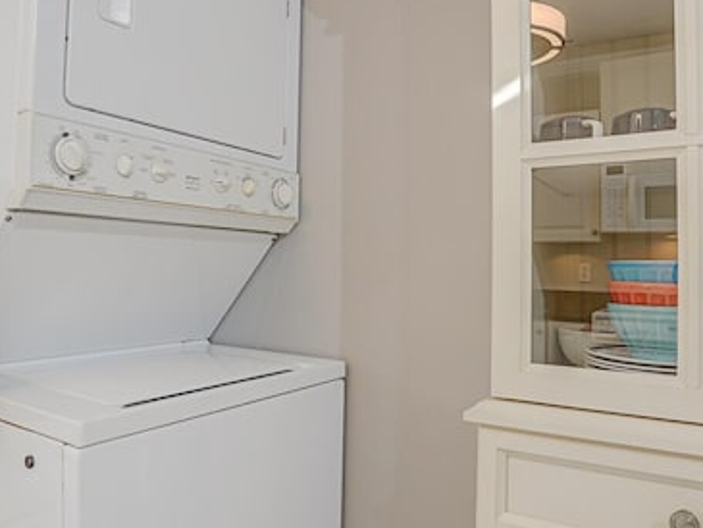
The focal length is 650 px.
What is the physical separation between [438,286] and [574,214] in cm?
52

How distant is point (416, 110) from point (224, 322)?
2.78ft

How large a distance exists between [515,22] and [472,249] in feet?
1.84

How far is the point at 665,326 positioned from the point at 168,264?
1.09 metres

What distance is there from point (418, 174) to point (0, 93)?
938 millimetres

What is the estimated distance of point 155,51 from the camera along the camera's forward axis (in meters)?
1.35

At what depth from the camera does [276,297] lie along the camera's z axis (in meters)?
1.85

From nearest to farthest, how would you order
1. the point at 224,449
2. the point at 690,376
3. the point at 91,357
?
the point at 690,376
the point at 224,449
the point at 91,357

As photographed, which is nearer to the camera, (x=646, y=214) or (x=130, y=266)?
(x=646, y=214)

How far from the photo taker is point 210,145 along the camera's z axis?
4.92 feet

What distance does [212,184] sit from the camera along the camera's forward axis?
58.4 inches

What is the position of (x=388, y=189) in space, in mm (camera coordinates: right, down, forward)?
(89, -187, 1666)

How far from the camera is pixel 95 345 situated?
1543 millimetres

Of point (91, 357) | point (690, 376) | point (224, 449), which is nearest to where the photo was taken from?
point (690, 376)

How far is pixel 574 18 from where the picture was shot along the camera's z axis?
3.73 feet

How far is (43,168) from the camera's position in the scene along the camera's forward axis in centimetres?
113

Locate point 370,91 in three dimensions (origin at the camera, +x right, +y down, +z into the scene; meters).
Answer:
(0.05, -0.44, 1.70)

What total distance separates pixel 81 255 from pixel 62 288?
3.7 inches

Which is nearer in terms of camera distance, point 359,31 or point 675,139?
point 675,139

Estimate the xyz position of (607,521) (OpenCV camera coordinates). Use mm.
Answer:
(386, 391, 997)

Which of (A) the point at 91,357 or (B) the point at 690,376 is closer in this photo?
(B) the point at 690,376

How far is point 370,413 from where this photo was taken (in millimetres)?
1672

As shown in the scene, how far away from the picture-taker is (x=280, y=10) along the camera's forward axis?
1729 millimetres
